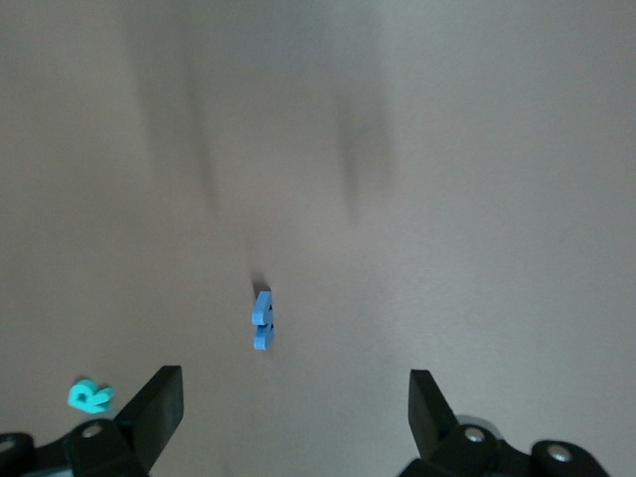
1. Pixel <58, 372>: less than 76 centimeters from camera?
Yes
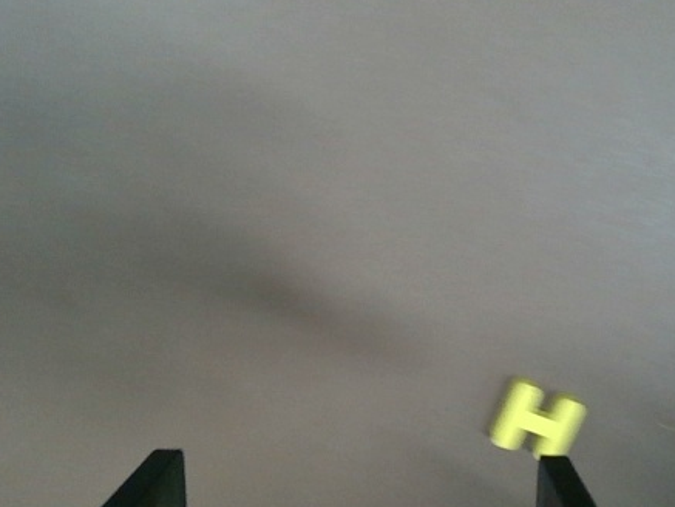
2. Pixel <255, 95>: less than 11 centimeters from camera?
No
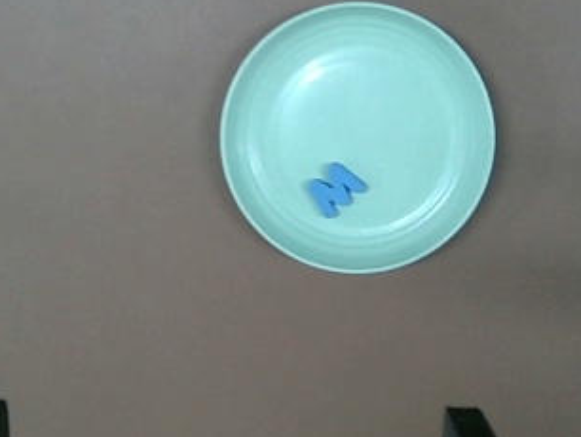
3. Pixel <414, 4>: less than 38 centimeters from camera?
No
